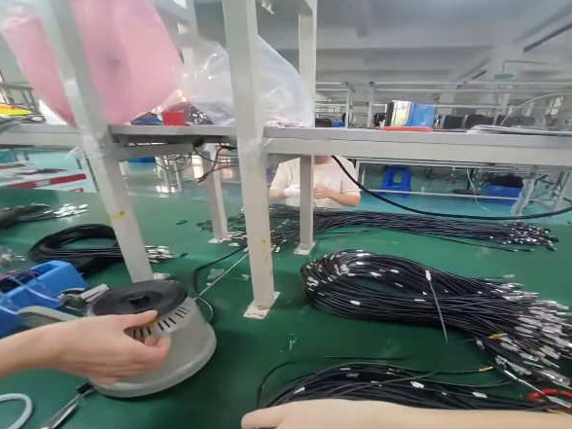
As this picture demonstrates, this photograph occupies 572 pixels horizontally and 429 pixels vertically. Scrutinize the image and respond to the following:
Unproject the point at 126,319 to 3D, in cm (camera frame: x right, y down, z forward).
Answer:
(-17.6, 15.8, 36.5)

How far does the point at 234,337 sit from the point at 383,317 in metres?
0.26

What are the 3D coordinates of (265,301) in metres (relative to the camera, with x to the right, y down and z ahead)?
(-0.036, 0.222, 0.584)

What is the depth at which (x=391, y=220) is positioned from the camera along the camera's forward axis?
1.07 metres

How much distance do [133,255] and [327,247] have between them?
46.5 cm

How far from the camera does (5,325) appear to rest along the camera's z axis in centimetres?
58.5

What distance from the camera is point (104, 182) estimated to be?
600mm

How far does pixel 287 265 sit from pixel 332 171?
907 millimetres

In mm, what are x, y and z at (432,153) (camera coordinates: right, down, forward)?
(238, -130, 472)

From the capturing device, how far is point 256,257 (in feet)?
1.79

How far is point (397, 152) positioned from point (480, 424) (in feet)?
1.45

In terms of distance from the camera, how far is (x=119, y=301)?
0.44 metres

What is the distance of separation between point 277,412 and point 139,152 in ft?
2.02

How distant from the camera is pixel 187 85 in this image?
2.319ft

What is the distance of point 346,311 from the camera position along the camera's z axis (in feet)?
1.75

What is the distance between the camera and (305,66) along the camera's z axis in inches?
25.66

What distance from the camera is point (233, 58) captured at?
412 millimetres
